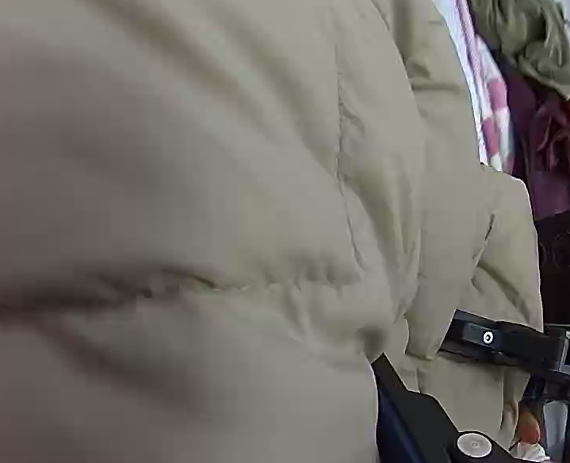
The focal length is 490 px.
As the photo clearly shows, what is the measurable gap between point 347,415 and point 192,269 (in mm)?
43

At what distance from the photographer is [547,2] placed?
23.35 inches

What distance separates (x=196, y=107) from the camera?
75mm

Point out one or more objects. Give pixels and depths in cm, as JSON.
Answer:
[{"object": "puffy khaki padded jacket", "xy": [119, 119], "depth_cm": 7.0}]

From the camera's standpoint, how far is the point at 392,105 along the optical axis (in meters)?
0.107

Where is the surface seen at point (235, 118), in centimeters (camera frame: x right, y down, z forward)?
(-0.8, -1.9, 7.9)

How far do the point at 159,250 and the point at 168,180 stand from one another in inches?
0.42

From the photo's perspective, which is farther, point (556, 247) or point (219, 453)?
point (556, 247)

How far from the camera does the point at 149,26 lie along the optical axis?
73mm

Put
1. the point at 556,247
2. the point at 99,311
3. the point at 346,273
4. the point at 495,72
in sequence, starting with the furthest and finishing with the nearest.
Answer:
the point at 495,72, the point at 556,247, the point at 346,273, the point at 99,311

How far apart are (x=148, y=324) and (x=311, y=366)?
0.030 m

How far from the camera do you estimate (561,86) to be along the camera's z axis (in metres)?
0.606

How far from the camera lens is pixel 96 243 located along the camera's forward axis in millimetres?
68

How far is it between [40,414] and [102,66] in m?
0.056

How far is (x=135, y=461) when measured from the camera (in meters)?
0.067

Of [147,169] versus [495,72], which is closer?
[147,169]

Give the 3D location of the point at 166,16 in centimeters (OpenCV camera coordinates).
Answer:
(-1.9, -3.6, 7.4)

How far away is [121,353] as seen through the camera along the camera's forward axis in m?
0.069
